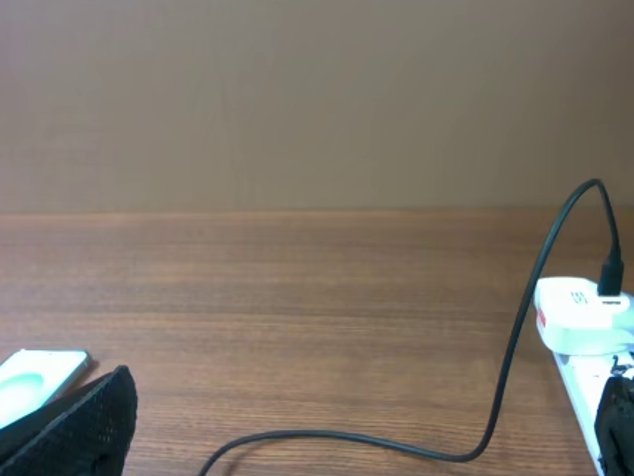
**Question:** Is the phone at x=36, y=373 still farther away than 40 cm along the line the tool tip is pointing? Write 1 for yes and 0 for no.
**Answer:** 0

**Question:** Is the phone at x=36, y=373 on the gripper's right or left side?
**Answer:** left

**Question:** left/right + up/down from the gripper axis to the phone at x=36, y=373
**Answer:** 25.7 cm left; 18.7 cm down

